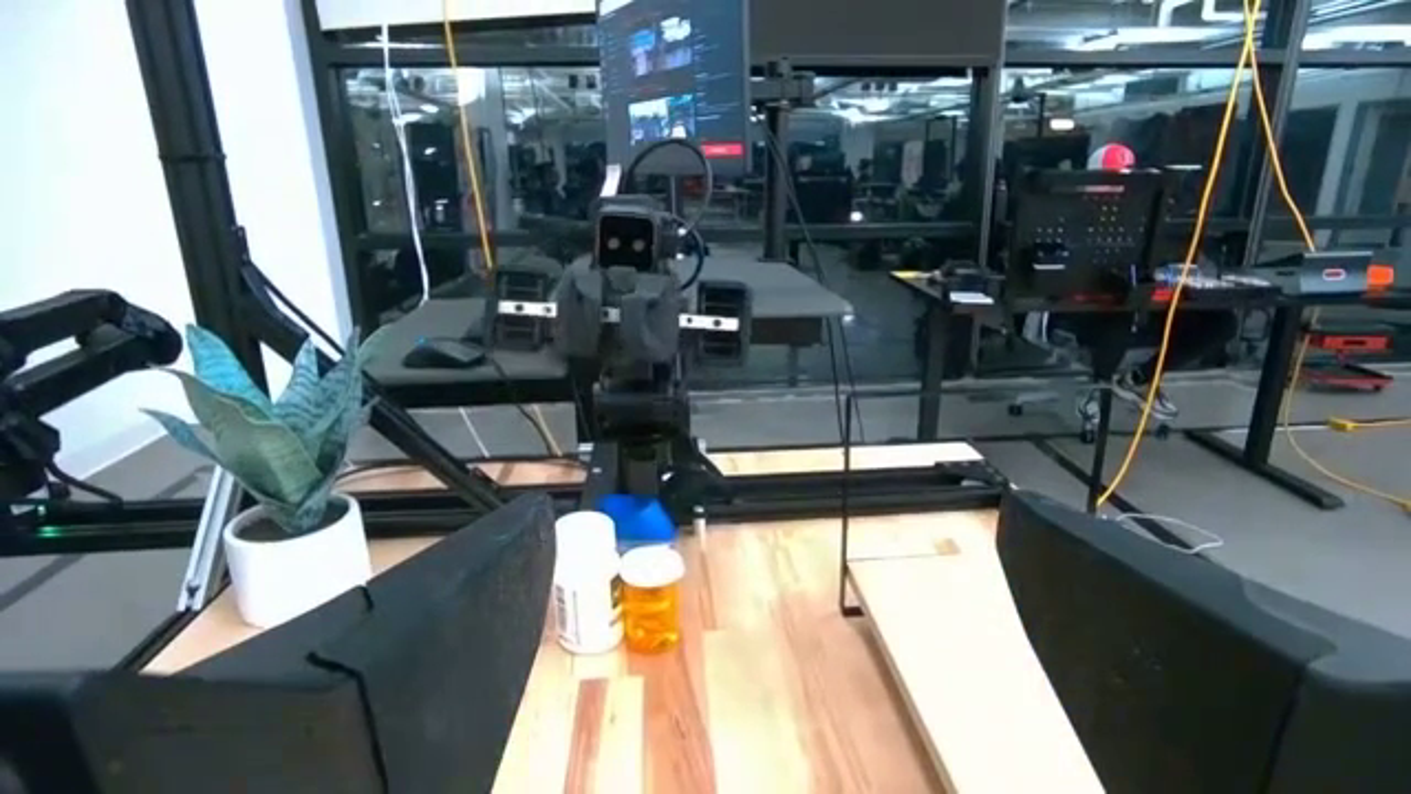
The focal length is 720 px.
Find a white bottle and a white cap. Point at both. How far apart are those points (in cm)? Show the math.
White bottle: at (585, 563), depth ≈ 50.3 cm
White cap: at (653, 565), depth ≈ 51.2 cm
Gap in the image plane ≈ 4.7 cm
Depth gap = 51.2 − 50.3 = 0.9 cm
Straight-line distance = √(gap in the image plane² + depth gap²) = √(4.7² + 0.9²) = 4.8 cm
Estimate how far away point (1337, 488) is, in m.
2.633
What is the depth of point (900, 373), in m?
3.659
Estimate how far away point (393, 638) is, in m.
0.063
